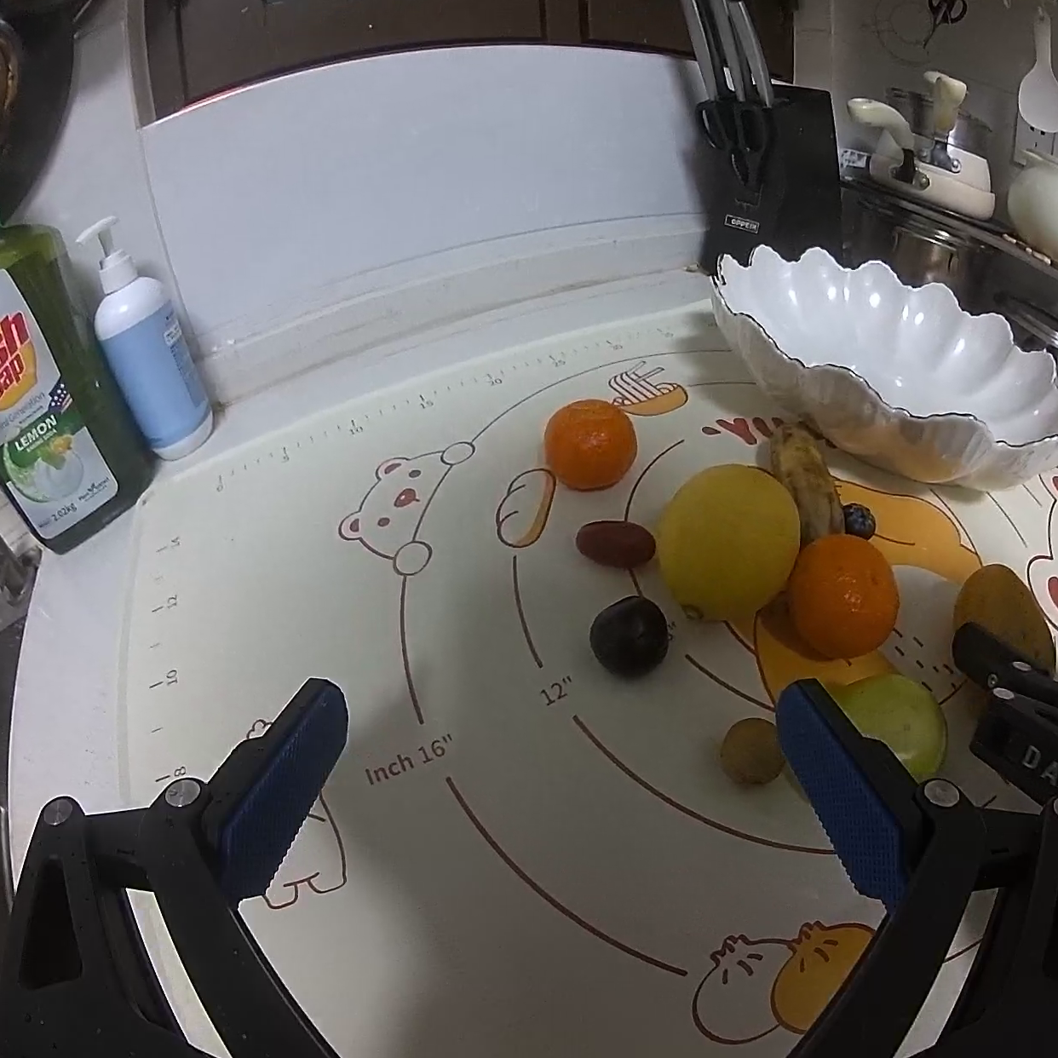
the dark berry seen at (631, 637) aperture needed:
28mm
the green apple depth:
127mm
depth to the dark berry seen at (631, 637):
178mm
